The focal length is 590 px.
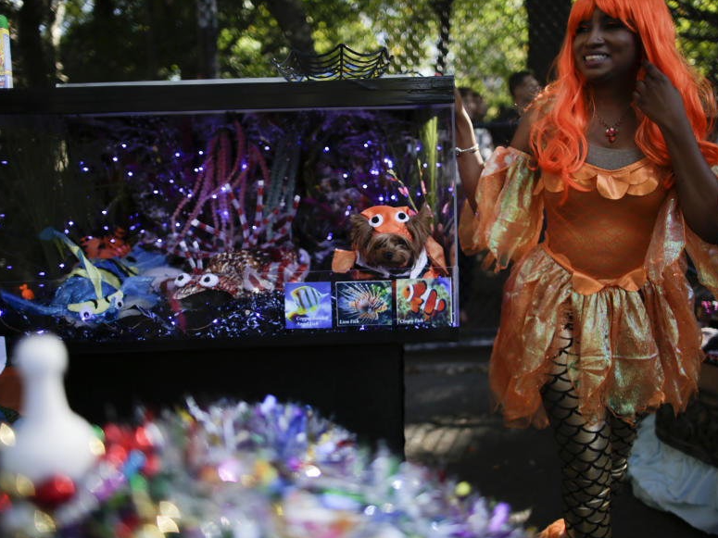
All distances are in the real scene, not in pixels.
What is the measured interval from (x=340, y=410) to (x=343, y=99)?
1089 mm

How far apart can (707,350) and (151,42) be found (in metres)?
5.18

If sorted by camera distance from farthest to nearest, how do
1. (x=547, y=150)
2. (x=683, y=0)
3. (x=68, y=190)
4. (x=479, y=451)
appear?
(x=683, y=0)
(x=479, y=451)
(x=68, y=190)
(x=547, y=150)

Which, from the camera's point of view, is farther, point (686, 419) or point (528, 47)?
point (528, 47)

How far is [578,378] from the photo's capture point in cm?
175

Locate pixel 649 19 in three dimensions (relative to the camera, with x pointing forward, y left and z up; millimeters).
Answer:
(1674, -840, 720)

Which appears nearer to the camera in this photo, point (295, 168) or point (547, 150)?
point (547, 150)

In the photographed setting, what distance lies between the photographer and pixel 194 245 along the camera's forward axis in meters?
2.39

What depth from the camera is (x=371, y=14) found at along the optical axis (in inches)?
205

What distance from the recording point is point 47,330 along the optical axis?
205 cm

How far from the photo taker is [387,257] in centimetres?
202

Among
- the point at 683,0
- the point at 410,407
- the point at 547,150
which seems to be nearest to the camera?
the point at 547,150

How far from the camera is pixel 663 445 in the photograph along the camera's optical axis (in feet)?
8.93

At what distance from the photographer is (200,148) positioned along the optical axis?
2.41m

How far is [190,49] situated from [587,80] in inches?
212

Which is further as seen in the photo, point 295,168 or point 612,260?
point 295,168

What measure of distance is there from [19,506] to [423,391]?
3806 mm

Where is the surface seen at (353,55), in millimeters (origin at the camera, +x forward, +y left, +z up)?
(2011, 17, 723)

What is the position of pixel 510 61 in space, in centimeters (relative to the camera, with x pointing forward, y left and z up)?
(537, -139, 190)

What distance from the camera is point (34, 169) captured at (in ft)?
7.39

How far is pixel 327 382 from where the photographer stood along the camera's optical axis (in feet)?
7.00

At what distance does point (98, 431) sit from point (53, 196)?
150cm

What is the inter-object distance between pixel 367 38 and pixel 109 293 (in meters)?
4.45
